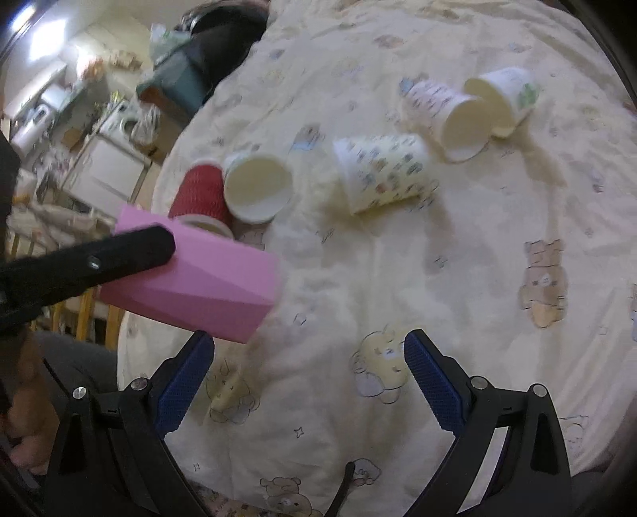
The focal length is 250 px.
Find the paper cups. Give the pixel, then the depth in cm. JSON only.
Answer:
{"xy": [382, 175], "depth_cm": 16.7}

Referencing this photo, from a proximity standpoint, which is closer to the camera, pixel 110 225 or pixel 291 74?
pixel 291 74

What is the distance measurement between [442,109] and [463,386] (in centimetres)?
19.9

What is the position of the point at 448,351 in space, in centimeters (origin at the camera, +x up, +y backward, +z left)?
(-5.9, -13.9, -9.5)

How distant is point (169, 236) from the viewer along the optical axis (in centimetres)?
9.7

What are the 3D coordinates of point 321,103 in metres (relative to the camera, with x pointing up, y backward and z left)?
(0.233, -0.299, -0.019)

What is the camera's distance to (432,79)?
0.716 ft

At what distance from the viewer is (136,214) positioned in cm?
9.6

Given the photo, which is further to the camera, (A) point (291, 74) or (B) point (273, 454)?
(A) point (291, 74)

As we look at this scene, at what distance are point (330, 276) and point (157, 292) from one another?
0.454ft

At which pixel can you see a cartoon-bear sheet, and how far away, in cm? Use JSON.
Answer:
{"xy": [398, 278], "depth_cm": 17.8}

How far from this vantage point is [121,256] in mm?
78

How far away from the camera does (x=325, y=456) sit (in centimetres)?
14.4

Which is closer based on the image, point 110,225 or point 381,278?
point 381,278

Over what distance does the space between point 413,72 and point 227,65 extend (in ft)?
2.05

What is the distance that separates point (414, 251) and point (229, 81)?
545mm

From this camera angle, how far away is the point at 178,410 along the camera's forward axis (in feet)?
0.23

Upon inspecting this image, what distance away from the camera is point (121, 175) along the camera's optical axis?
1881 mm

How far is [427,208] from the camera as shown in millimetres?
187
